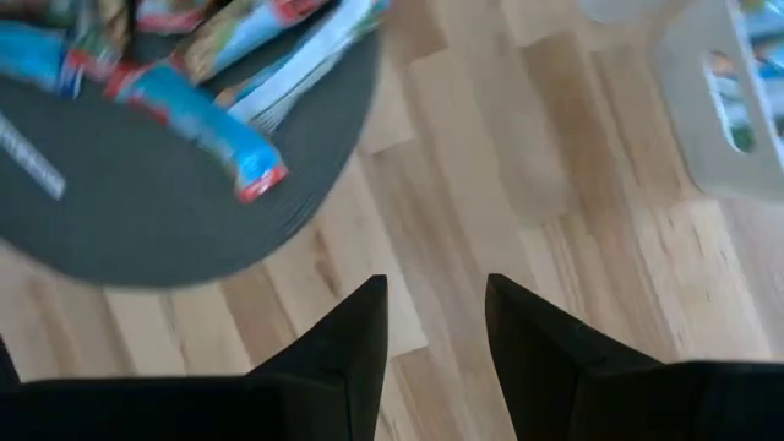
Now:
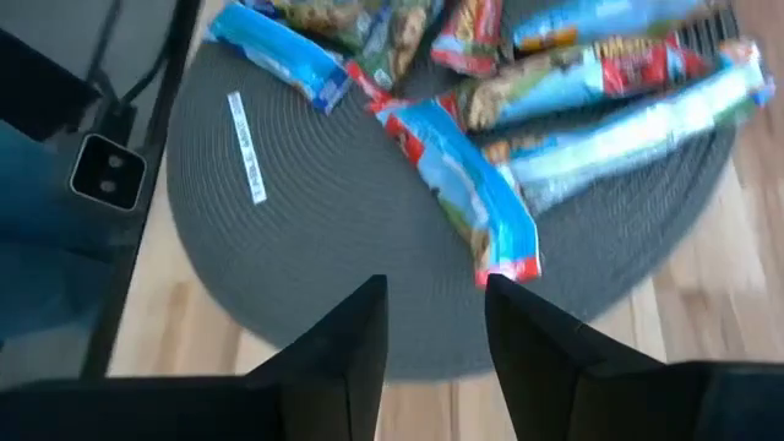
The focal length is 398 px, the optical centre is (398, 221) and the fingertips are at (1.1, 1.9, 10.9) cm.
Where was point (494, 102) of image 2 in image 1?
[209, 53]
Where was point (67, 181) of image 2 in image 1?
out of view
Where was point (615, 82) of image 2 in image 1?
[285, 14]
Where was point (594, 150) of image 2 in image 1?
[292, 73]
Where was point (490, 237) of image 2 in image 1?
[238, 164]
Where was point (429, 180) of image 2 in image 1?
[184, 134]
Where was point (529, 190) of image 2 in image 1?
[258, 119]
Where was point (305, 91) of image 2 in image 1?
[45, 84]
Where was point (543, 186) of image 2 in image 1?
[266, 113]
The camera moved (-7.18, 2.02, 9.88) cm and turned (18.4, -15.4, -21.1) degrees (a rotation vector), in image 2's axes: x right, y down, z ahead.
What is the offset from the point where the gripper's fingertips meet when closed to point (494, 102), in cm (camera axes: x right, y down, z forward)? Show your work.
Same point in image 1: (209, 53)
Lens distortion: small
Corrected for the turn = (209, 53) rotated by (-18.4, 15.4, 21.1) degrees = (376, 165)
Shift in x = 376 - 494 = -118 px
Pixels from centre = 376 - 398 = -22 px
Depth = (focal length × move right - pixels from centre × move ahead) / shift = (398 × (-7.18) - (-22) × 9.88) / (-118) = (-2857.64 - (-217.36)) / (-118) = -2640.28 / (-118) = 22.4 cm
Right of the camera = (x - centre x) × depth / focal length = (494 - 398) × 22.4 / 398 = 5.4 cm
Down from the camera = (y - centre y) × depth / focal length = (102 - 221) × 22.4 / 398 = -6.7 cm
Offset = (right, down, depth) - fingertips = (5.4, -6.7, 22.4) - (1.1, 1.9, 10.9) = (4.3, -8.6, 11.5) cm
Is that point where the fingertips would close? no
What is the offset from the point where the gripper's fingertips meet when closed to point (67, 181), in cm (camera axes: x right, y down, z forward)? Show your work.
Same point in image 1: out of view, so can't triangulate
Estimated depth ≈ 24.4 cm
Right of the camera ≈ -20.5 cm
Down from the camera ≈ -2.5 cm
Offset = (right, down, depth) - fingertips = (-20.5, -2.5, 24.4) - (1.1, 1.9, 10.9) = (-21.6, -4.4, 13.5) cm
Is that point where the fingertips would close? no
